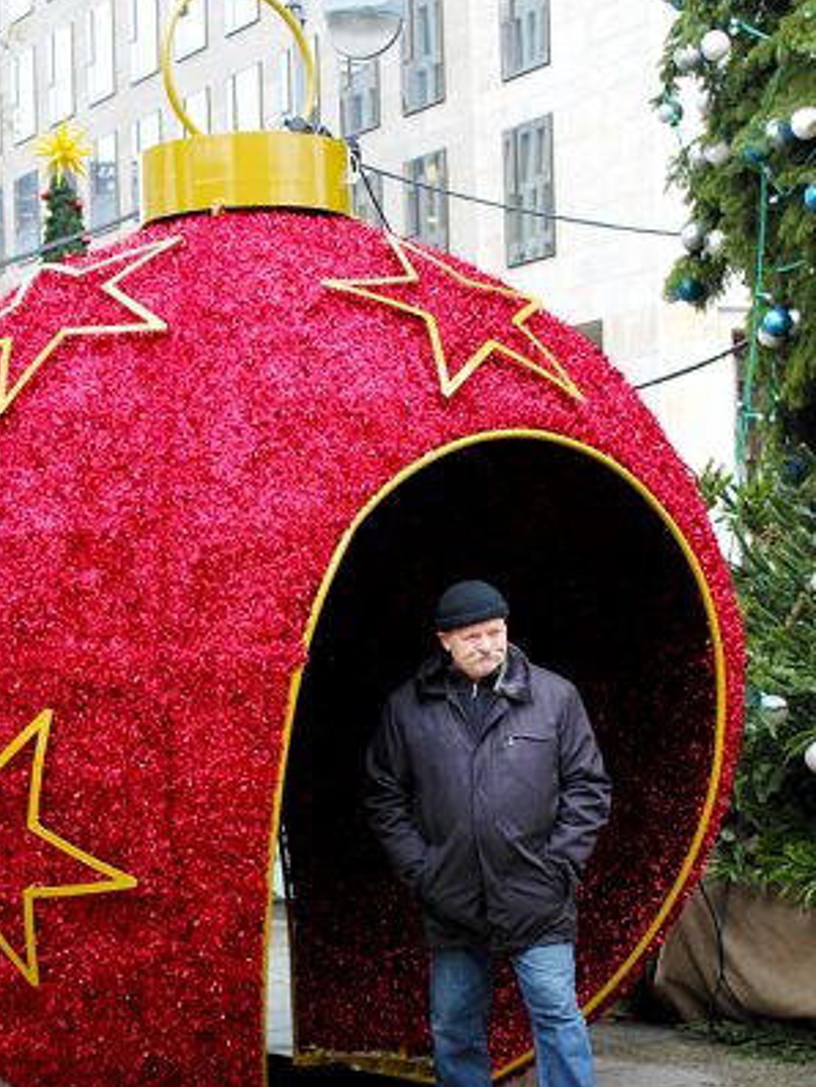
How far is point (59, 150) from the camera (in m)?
8.438
